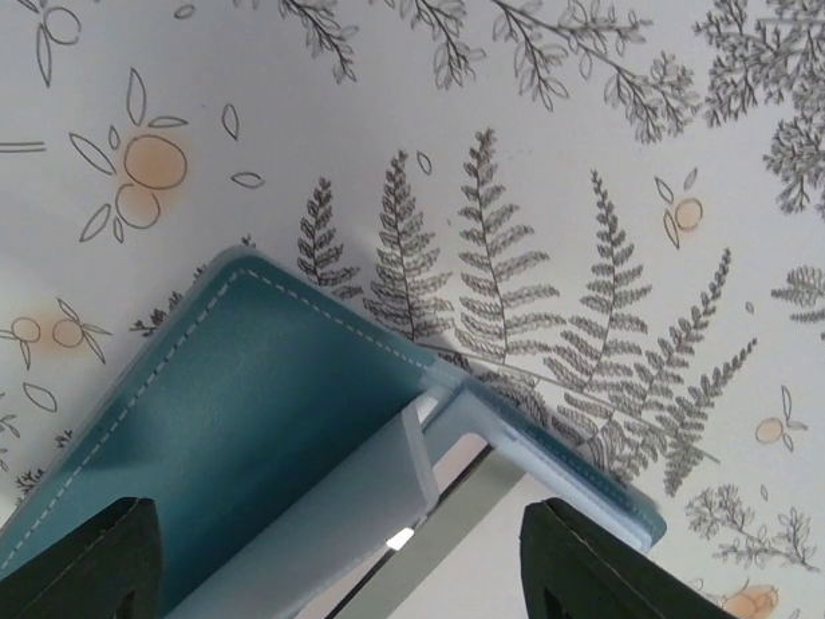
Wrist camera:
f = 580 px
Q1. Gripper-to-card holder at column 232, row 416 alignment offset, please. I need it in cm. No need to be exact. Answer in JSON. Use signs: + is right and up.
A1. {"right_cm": -2, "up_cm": 1}

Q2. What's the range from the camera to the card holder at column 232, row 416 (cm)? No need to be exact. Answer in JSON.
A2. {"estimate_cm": 11}

